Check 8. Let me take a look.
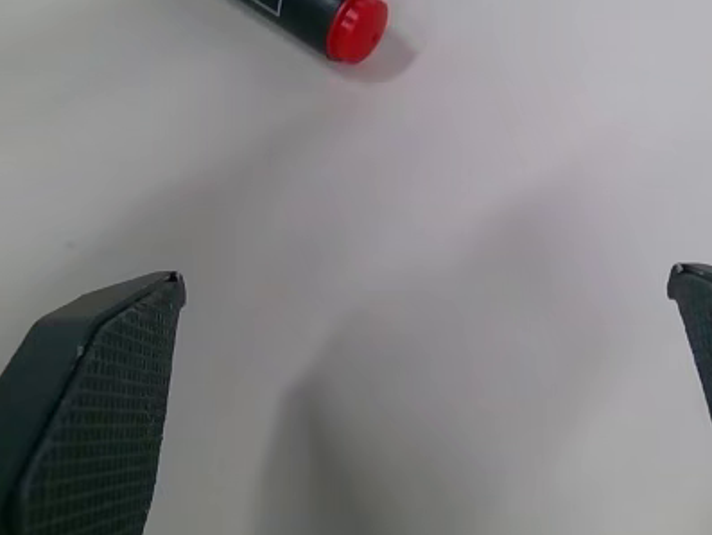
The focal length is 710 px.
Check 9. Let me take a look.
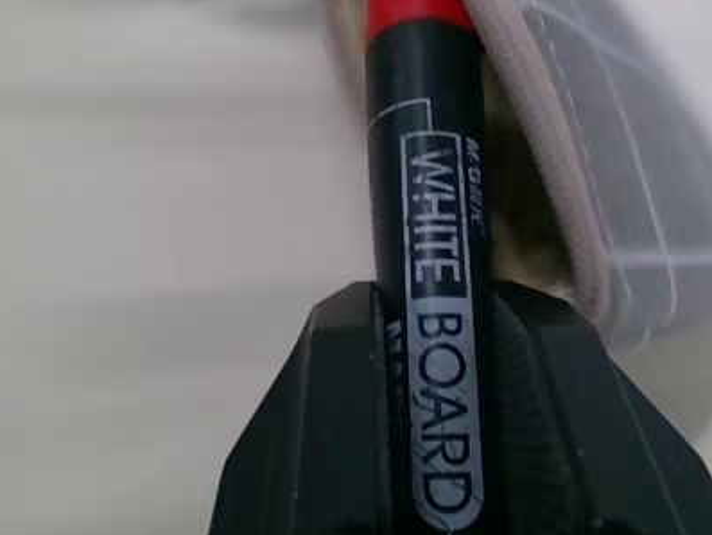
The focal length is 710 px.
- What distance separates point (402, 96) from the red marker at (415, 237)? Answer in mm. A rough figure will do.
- About 21mm.
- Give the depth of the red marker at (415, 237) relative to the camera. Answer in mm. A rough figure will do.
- It's roughly 90mm from the lens.
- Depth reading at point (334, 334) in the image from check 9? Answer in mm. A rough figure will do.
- Depth: 78mm.
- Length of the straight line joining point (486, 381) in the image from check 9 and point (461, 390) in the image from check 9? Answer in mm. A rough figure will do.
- It's about 4mm.
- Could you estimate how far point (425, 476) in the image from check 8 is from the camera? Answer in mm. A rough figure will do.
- 118mm, roughly.
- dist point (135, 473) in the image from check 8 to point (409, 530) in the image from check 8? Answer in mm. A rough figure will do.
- ~52mm
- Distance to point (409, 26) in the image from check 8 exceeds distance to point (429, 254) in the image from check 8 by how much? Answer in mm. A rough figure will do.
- About 23mm further away.
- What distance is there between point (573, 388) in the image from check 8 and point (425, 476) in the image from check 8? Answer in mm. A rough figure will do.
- 30mm
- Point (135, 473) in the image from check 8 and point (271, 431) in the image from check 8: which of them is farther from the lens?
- The farther one is point (271, 431) in the image from check 8.
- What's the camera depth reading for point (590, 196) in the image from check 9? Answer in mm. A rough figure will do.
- I'd estimate 99mm.
